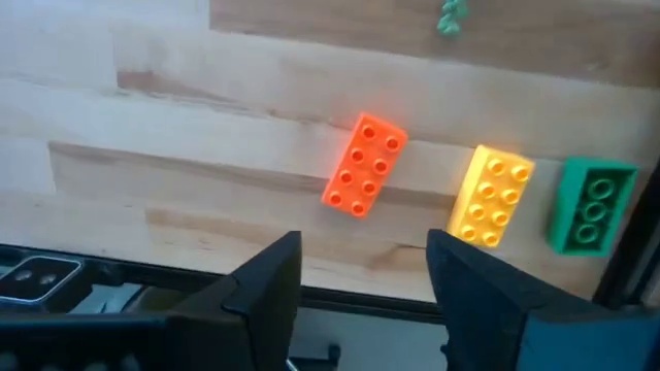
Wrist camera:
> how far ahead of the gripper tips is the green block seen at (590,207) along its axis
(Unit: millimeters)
103 millimeters
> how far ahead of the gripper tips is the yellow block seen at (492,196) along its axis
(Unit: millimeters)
102 millimeters
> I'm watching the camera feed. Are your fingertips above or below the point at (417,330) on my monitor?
above
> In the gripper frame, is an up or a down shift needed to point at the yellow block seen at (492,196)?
down
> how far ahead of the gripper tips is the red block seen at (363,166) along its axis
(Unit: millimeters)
111 millimeters
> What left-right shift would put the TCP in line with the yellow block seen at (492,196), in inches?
right: 3.5 inches
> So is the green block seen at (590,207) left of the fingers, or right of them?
right
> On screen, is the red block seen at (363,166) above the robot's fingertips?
yes
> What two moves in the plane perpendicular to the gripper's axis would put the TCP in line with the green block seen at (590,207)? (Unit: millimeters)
right: 156 millimeters and down: 34 millimeters
